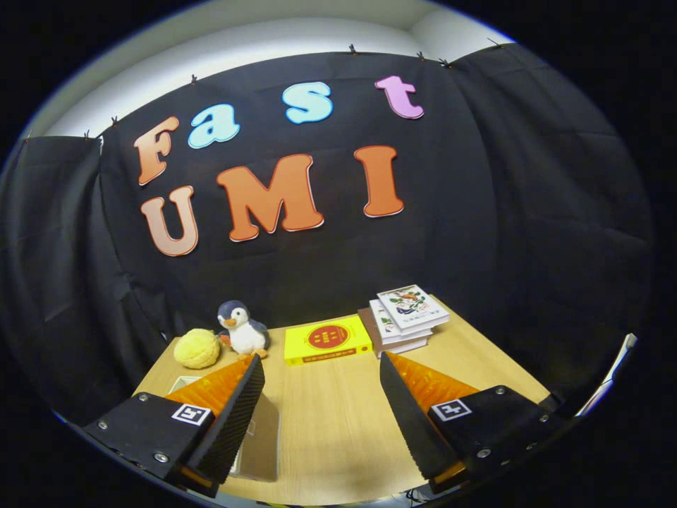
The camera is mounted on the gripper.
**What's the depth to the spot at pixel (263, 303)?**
896 mm

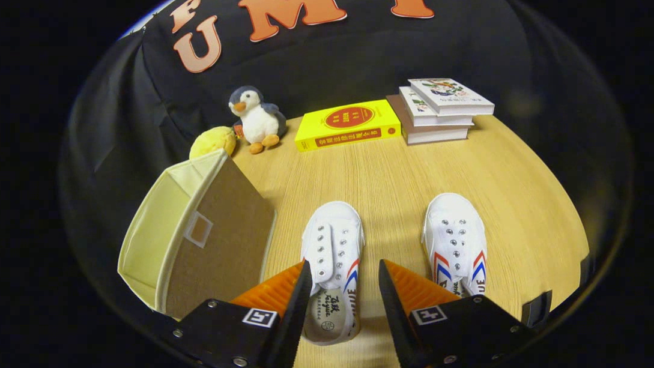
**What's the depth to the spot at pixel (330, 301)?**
172 mm

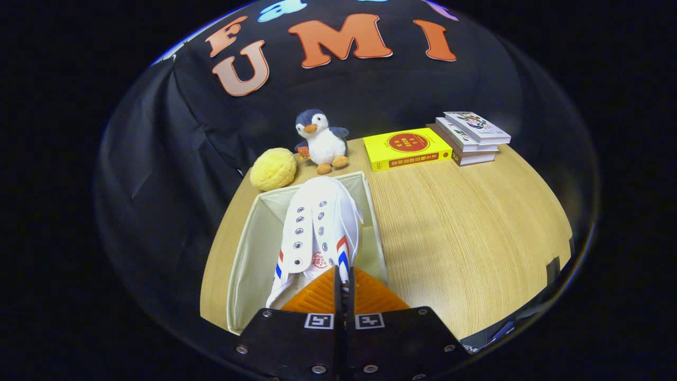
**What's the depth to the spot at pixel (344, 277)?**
125 mm

